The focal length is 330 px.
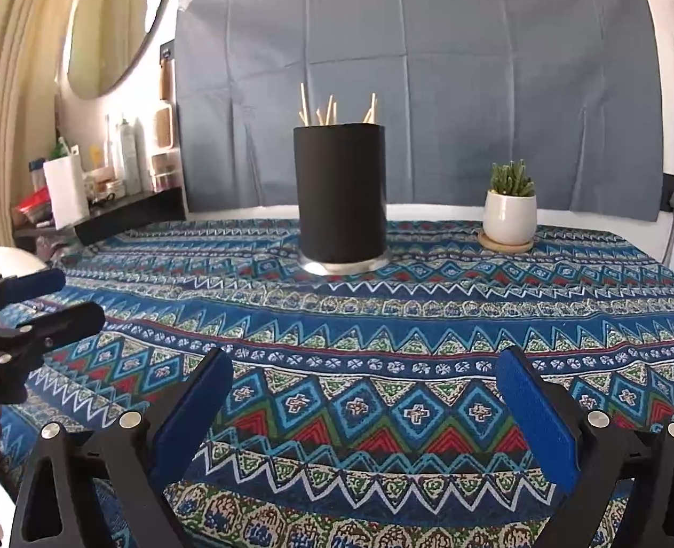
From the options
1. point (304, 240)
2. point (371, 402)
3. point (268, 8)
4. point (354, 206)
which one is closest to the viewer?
point (371, 402)

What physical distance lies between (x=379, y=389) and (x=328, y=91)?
1.949 feet

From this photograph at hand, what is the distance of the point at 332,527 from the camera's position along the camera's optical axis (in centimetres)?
11.0

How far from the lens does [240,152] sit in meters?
0.706

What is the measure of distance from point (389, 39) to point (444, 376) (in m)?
0.611

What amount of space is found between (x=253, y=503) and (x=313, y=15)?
76.5cm

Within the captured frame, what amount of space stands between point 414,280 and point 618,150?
56.5 cm

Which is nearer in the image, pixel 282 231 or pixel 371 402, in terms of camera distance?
pixel 371 402

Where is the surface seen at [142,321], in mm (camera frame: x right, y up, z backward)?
(-189, -48, -276)

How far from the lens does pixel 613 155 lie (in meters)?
0.461

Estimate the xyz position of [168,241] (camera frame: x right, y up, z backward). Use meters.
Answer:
(-0.313, 0.056, -0.552)

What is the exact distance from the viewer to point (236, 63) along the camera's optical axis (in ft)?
2.035

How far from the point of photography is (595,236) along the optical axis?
0.423m

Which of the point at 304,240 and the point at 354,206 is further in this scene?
the point at 304,240

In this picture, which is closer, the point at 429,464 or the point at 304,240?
the point at 429,464

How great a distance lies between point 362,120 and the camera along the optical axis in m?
0.600

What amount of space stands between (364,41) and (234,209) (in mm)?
489

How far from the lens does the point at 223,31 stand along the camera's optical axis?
23.39 inches

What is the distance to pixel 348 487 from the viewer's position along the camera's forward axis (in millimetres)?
132

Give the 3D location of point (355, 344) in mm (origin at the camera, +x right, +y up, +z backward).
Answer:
(14, -53, -245)

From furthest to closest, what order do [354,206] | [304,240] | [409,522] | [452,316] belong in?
[304,240] → [354,206] → [452,316] → [409,522]

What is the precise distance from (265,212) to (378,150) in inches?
17.90

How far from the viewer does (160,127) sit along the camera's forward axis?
71.9cm
